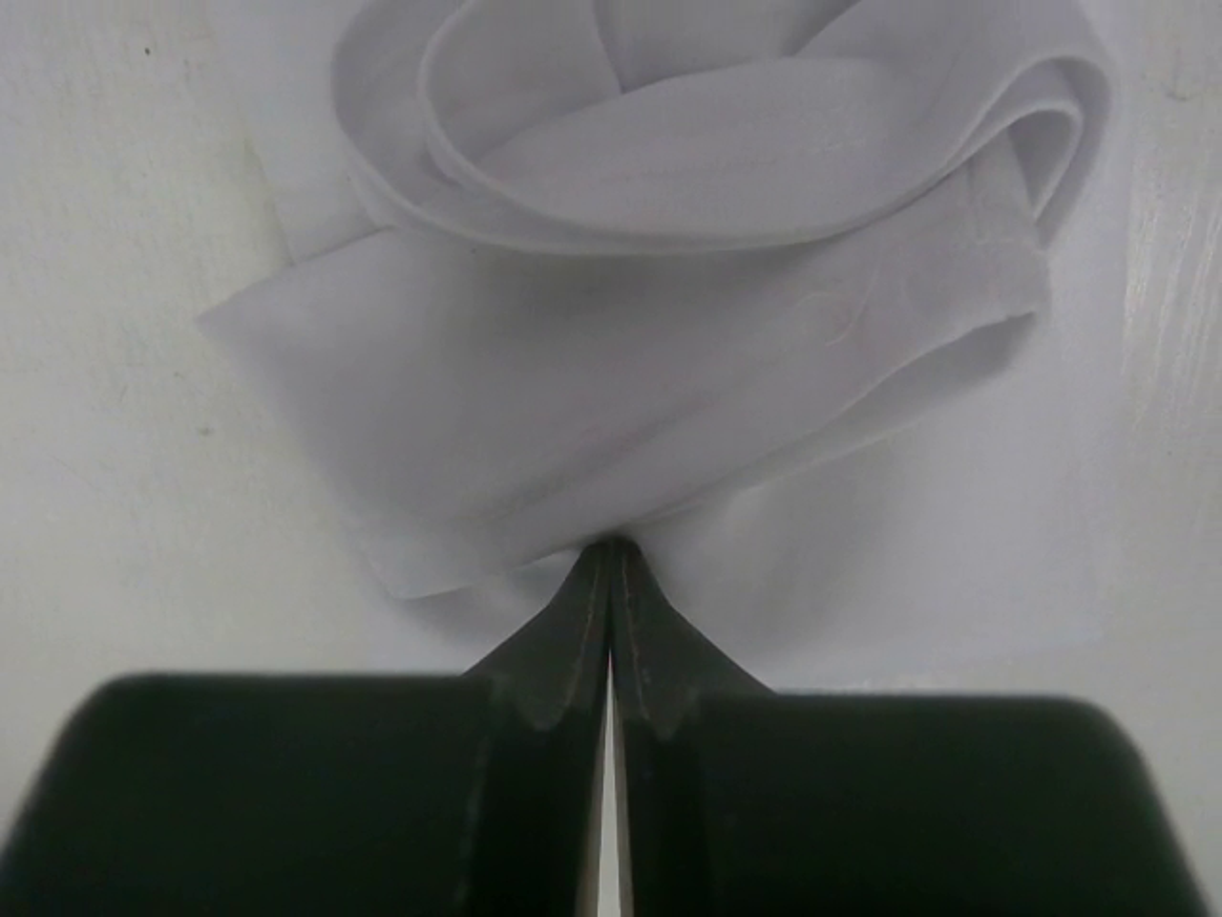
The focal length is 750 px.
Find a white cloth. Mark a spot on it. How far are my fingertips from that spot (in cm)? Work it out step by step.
Where the fingertips would meet: at (618, 552), depth ≈ 14.9 cm
White cloth: at (697, 247), depth ≈ 13.0 cm
Forward = object depth − fingertip depth = 13.0 − 14.9 = -1.9 cm
Right of the fingertips ≈ 1.4 cm
Down from the fingertips ≈ -5.5 cm
Total distance = √(forward² + right² + down²) = √((-1.9)² + 1.4² + (-5.5)²) = 6.0 cm
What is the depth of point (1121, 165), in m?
0.146
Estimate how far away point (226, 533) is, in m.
0.198
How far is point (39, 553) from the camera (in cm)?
20.7
